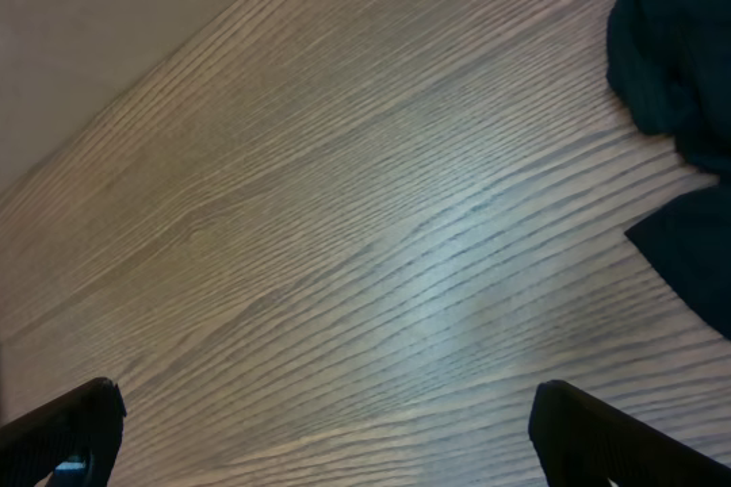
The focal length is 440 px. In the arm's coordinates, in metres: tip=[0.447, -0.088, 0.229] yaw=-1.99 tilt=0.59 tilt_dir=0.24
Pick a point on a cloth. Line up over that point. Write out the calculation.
Cloth: pixel (684, 42)
Going straight down, the gripper lands at: (454, 300)
Error right in the image ≈ 0.128 m
Error up in the image ≈ 0.150 m
Image right, in the arm's axes = (cos(yaw), sin(yaw)) = (cos(-1.99), sin(-1.99)) = (-0.407, -0.913)
Image up, in the arm's axes = (-sin(yaw), cos(yaw)) = (0.913, -0.407)
Move = error right × image right + error up × image up = 0.128 × (-0.407, -0.913) + 0.150 × (0.913, -0.407) = (0.085, -0.178) m
Goal = tip + move = (0.447, -0.088) + (0.085, -0.178) = (0.532, -0.266) m
Length of the move = √(0.085² + (-0.178)²) = 0.197 m
Lined up before the move (within 0.02 m)? 0.197 ≥ 0.02, so no
